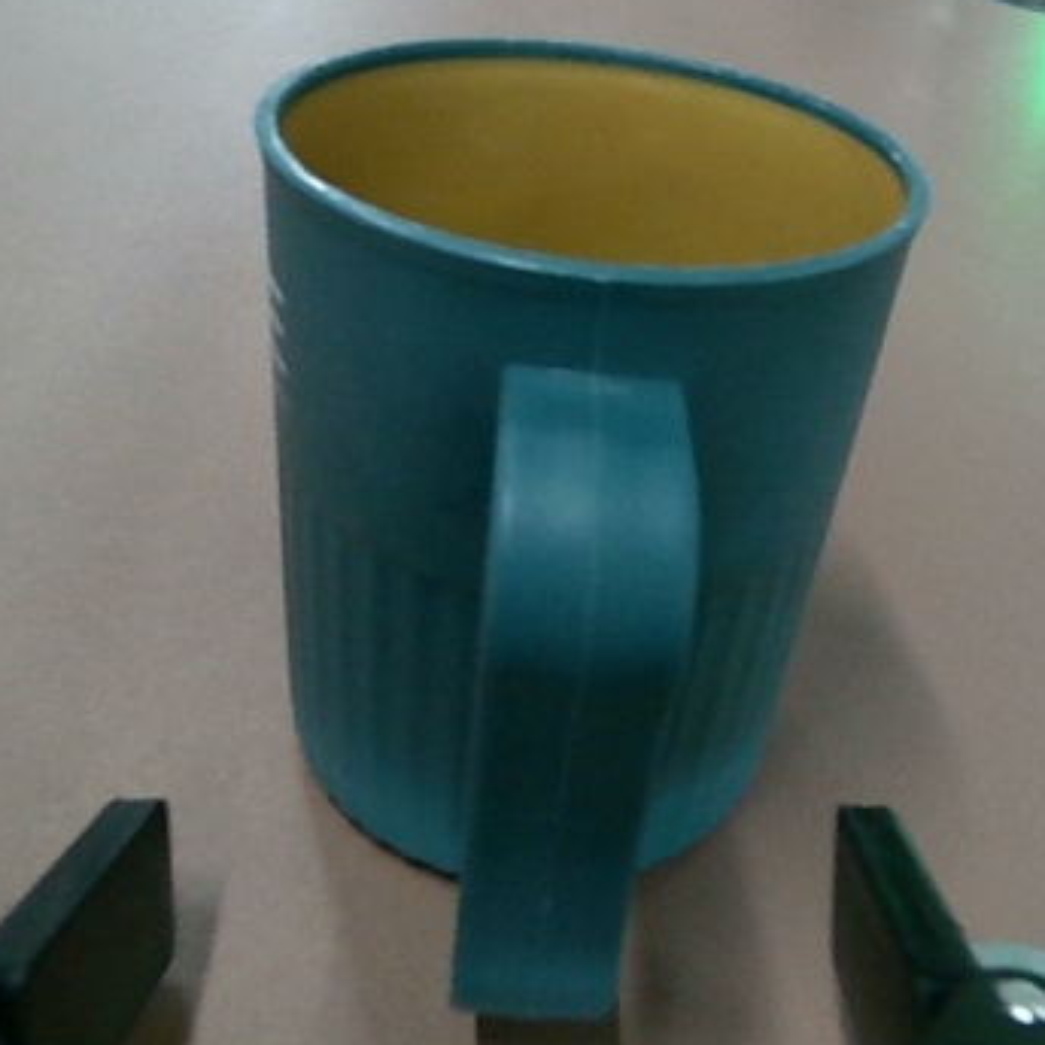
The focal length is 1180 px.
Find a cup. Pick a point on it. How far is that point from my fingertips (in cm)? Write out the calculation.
Where the fingertips would meet: at (506, 829), depth ≈ 16.4 cm
Cup: at (587, 280), depth ≈ 11.0 cm
Forward = object depth - fingertip depth = 11.0 - 16.4 = -5.4 cm
Right of the fingertips ≈ 1.1 cm
Down from the fingertips ≈ -7.2 cm
Straight-line distance = √(forward² + right² + down²) = √((-5.4)² + 1.1² + (-7.2)²) = 9.1 cm
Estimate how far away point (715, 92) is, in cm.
17.5
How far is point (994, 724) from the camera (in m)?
0.194
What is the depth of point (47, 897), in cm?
12.5
